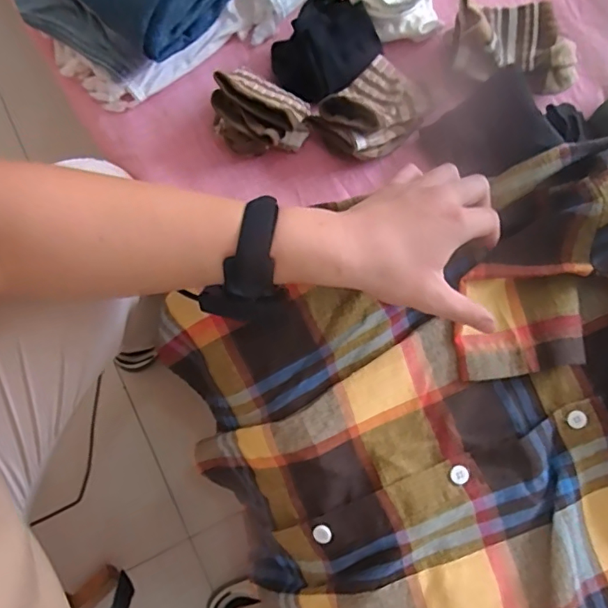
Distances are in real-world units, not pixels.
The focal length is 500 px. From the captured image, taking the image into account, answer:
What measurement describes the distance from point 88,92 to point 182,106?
0.333ft

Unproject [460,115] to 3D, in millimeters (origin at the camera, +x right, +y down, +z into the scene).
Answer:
(153, -183, 492)

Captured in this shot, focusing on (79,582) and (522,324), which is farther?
(79,582)

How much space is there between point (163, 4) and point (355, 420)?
0.389m

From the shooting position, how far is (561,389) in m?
0.450

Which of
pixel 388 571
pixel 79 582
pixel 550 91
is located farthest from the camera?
pixel 79 582

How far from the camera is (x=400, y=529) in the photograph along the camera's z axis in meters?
0.412

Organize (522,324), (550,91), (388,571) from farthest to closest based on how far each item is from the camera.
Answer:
(550,91) > (522,324) > (388,571)

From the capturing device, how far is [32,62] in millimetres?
1113

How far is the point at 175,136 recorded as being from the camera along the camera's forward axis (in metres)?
0.491

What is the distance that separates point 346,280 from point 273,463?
0.604 feet

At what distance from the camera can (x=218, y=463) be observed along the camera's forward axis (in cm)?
50.3

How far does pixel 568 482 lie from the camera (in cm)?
42.2

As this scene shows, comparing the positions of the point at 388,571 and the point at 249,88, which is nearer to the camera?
the point at 388,571

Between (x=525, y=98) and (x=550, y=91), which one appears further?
(x=550, y=91)

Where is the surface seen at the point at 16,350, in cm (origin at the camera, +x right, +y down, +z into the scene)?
(-23.7, 3.8, 41.0)

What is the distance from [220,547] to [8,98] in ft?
3.600

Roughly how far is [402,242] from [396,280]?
0.028 m

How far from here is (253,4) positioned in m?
0.509

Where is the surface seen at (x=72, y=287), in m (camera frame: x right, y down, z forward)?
(-0.161, -0.012, 0.348)

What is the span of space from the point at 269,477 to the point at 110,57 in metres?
0.421

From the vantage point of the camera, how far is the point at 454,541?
41.0 cm

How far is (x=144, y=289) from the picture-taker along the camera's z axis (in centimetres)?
36.6
